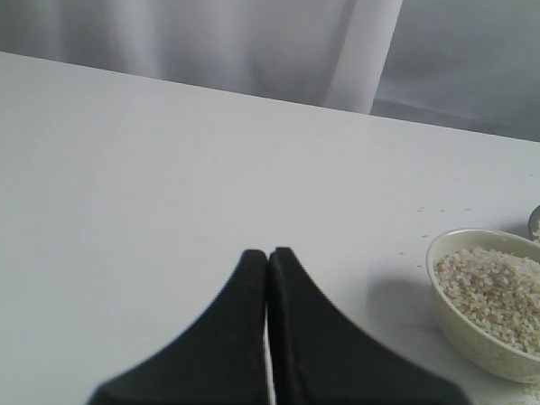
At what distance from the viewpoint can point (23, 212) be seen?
39.8 cm

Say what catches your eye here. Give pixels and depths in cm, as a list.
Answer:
- white bowl (469, 331): 28.8 cm

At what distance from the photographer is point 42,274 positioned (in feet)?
1.136

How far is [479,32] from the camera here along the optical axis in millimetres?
646

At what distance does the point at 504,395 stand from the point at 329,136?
354mm

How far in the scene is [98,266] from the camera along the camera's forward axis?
0.358 meters

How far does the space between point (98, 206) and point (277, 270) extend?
35.1cm

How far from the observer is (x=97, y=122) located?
0.537m

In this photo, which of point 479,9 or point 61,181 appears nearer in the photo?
point 61,181

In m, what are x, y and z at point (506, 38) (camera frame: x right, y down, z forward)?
(0.344, -0.239, 0.648)

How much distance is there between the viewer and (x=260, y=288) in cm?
9.5

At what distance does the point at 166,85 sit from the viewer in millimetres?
643

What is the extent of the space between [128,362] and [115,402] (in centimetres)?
26.7

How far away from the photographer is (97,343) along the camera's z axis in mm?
305

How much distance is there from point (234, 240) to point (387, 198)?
0.180 metres

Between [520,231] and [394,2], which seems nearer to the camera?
[520,231]

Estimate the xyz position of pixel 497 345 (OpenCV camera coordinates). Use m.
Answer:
(0.135, 0.085, 0.275)

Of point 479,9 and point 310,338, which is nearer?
point 310,338
